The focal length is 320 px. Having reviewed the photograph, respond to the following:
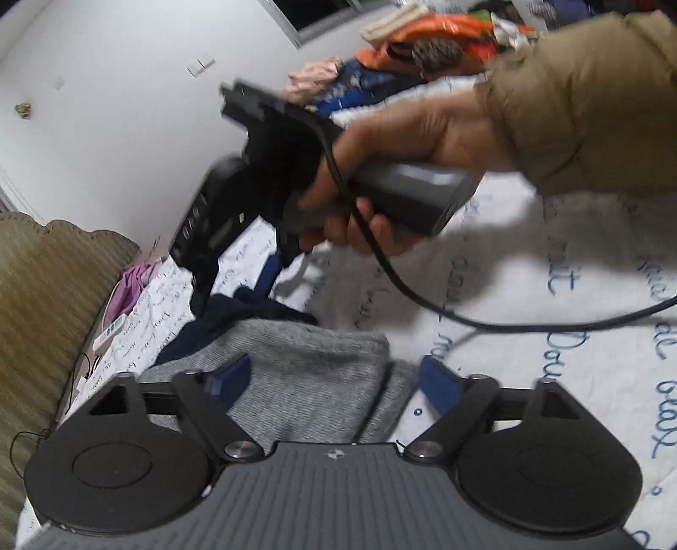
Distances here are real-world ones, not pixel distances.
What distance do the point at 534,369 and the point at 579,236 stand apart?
0.307 feet

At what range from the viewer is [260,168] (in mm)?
198

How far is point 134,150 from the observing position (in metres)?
1.657

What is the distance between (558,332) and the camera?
125 millimetres

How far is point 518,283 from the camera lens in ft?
0.518

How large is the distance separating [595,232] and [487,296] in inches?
3.38

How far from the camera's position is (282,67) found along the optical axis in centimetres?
165.9

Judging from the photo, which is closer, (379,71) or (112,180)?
(379,71)

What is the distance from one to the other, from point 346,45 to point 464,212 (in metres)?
2.116

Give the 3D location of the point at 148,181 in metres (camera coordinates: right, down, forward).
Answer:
(-1.242, -0.681, 1.772)

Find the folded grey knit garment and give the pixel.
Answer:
(305, 372)

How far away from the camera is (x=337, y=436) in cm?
14.8

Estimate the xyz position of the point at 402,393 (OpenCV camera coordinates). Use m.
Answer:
(0.036, 0.057, 0.155)

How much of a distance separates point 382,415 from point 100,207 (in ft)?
7.725

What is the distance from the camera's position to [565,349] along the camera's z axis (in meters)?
0.117

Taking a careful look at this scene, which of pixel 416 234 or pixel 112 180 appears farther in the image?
pixel 112 180

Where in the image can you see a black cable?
(418, 300)

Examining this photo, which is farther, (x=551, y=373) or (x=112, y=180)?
(x=112, y=180)

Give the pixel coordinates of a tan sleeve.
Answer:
[593, 106]

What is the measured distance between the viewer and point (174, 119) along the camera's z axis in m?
1.644
